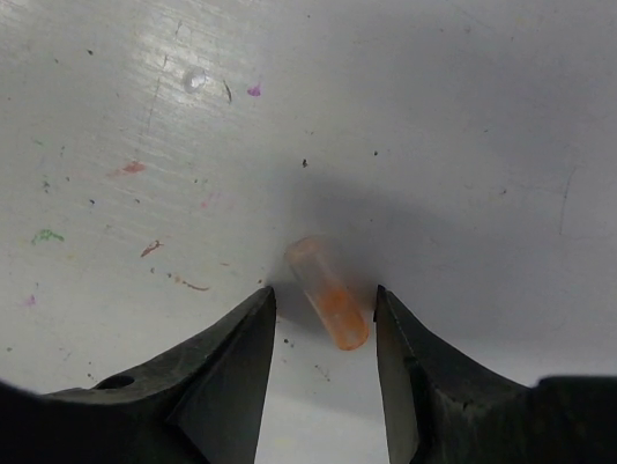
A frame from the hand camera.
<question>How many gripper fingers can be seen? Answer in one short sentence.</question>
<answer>There are two gripper fingers in view.</answer>
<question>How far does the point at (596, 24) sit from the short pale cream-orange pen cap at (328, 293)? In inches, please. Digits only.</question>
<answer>4.0</answer>
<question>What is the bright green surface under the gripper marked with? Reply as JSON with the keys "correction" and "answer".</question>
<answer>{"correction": "The surface is pale grey or white, not bright green.", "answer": "small coloured and dark specks and scratches"}</answer>
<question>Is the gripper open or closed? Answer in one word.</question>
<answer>Open</answer>
